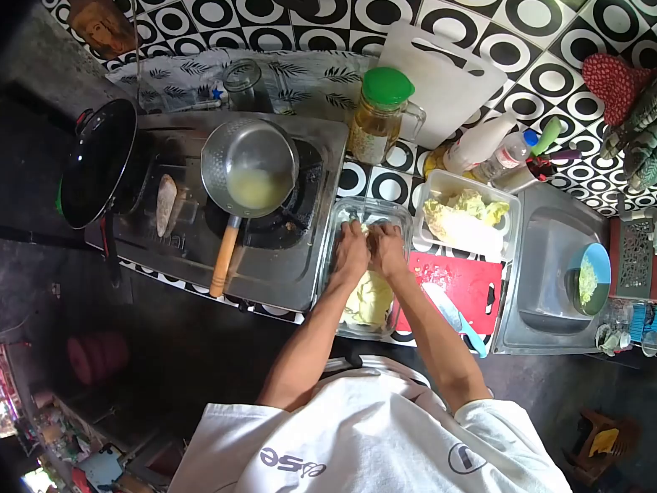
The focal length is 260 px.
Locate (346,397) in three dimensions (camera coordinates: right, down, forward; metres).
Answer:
(0.023, 0.221, 0.334)

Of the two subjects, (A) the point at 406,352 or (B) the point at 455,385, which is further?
(A) the point at 406,352

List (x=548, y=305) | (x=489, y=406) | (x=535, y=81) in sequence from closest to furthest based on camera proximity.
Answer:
1. (x=489, y=406)
2. (x=535, y=81)
3. (x=548, y=305)

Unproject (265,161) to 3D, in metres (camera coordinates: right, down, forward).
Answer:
(-0.117, -0.154, 0.447)

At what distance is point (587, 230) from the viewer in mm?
512

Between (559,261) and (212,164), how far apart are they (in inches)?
34.56

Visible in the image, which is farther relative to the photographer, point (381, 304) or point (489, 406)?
point (381, 304)

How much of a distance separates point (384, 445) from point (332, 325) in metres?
0.21

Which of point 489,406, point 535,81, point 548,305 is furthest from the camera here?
point 548,305

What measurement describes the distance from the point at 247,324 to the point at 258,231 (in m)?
1.06

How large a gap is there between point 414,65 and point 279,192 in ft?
1.05

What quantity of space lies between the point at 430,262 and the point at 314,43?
52.2 centimetres

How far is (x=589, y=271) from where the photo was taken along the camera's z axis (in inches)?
17.77

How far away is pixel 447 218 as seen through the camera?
1.433 feet

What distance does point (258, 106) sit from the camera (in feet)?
1.75

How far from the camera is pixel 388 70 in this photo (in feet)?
1.13

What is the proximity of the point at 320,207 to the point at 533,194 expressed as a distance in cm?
60.1

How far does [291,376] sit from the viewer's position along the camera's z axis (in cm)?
33.1

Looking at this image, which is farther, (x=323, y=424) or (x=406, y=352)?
(x=406, y=352)

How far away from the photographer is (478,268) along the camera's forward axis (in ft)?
1.81

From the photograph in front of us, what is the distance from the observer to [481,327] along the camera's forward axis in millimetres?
540

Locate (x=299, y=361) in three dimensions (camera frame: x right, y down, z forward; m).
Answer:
(-0.044, 0.166, 0.347)

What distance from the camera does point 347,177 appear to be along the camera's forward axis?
0.60 m
